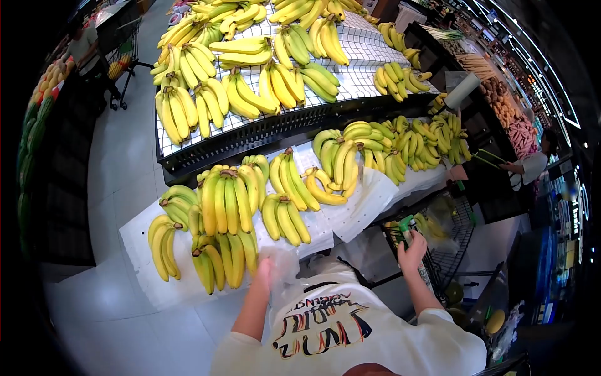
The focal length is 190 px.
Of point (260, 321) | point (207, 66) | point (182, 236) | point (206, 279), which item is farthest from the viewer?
point (182, 236)

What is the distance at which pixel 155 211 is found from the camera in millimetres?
668

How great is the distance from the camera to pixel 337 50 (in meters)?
0.636

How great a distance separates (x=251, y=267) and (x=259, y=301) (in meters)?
0.193

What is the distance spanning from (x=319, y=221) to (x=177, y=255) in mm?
636

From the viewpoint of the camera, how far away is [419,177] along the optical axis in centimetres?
102.3

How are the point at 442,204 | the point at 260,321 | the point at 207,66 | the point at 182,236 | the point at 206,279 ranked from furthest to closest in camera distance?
the point at 442,204
the point at 182,236
the point at 206,279
the point at 207,66
the point at 260,321

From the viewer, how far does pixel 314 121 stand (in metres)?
0.778

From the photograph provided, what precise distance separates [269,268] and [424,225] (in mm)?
1085

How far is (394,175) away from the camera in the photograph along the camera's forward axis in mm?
921

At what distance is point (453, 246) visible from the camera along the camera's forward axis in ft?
3.034

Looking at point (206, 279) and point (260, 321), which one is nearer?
point (260, 321)

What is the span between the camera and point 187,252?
64.2 centimetres

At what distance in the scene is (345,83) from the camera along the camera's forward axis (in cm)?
77.3

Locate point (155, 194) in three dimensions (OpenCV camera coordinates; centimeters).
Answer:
(-156.2, 4.4, 145.7)

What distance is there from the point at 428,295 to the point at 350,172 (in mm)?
577

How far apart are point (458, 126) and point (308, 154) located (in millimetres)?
1073

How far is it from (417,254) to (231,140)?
745 mm

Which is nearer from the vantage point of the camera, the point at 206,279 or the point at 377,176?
the point at 206,279

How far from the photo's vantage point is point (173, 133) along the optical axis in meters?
0.473

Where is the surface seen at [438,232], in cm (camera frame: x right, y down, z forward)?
(86.2, 29.1, 108.6)

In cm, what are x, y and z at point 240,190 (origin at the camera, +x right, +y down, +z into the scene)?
(-23.6, 0.4, 60.8)
